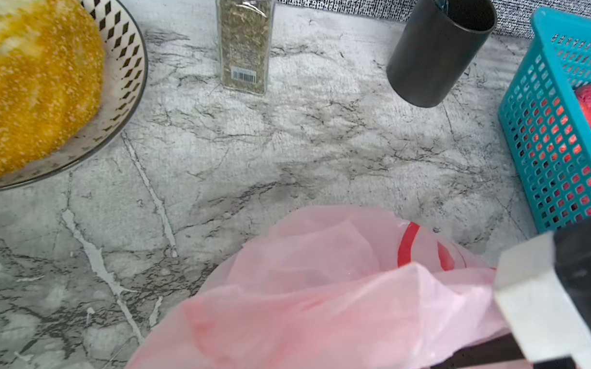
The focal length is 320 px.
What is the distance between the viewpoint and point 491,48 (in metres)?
0.455

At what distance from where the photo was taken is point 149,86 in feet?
1.032

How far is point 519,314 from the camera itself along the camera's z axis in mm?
83

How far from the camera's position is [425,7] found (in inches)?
12.09

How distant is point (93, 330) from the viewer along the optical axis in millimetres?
221

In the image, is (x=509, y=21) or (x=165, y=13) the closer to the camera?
(x=165, y=13)

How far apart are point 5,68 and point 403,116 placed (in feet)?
1.039

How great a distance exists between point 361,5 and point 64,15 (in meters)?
0.329

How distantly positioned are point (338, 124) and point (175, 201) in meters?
0.167

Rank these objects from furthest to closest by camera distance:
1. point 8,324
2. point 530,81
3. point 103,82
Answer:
point 530,81 > point 103,82 > point 8,324

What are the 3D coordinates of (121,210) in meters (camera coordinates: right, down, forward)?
(-0.126, 0.020, 0.260)

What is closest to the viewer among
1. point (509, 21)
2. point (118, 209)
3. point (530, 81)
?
point (118, 209)

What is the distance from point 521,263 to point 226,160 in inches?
9.65

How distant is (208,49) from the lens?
0.348 meters

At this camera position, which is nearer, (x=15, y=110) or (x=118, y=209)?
(x=15, y=110)

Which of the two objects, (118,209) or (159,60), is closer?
(118,209)

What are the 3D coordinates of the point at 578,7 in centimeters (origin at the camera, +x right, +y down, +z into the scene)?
(45.3, -26.6, 49.0)

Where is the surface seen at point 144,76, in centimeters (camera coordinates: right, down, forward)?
(-10.9, -7.3, 26.9)

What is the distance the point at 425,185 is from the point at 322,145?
113mm

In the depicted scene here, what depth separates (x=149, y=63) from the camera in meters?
0.326

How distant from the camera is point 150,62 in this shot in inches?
12.87

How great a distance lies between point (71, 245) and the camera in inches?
9.59

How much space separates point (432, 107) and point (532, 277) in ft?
1.075
